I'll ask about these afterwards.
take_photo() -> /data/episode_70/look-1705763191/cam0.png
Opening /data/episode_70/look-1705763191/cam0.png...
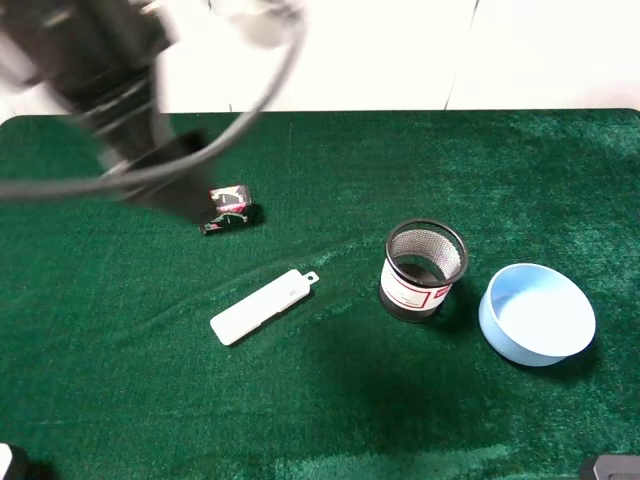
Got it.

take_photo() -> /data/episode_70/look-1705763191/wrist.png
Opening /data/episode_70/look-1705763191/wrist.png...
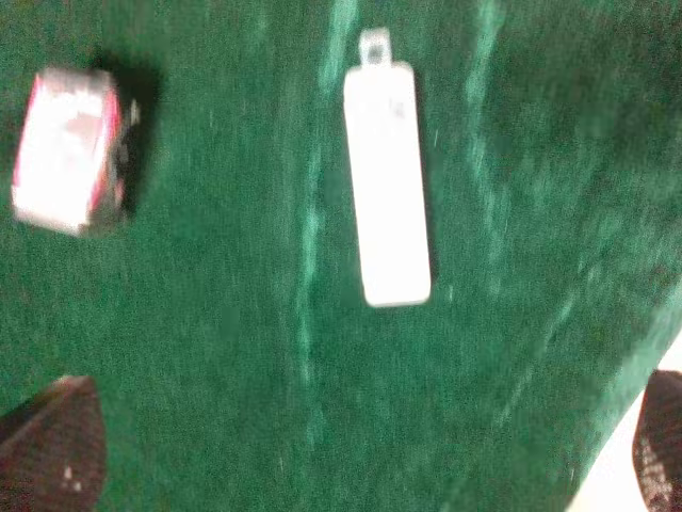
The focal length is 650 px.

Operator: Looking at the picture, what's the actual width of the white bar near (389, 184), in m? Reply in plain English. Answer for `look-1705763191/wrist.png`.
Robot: The white bar near (389, 184) is roughly 0.039m across.
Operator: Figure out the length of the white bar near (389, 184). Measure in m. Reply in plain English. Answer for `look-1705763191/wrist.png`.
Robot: A ruler laid along the white bar near (389, 184) would read about 0.150m.
